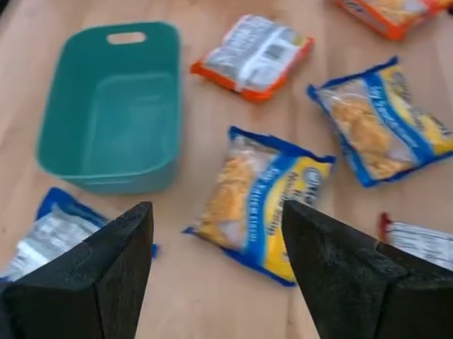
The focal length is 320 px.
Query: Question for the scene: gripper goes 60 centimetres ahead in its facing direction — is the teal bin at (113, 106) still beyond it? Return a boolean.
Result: False
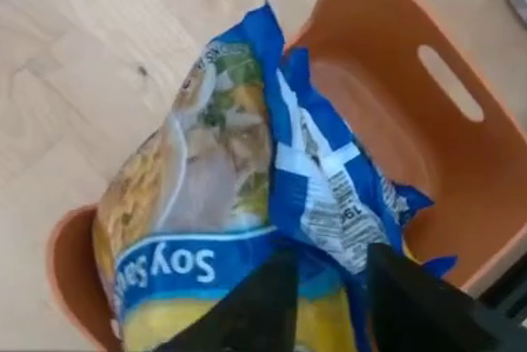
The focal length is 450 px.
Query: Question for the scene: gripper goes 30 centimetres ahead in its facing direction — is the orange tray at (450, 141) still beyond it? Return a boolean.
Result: False
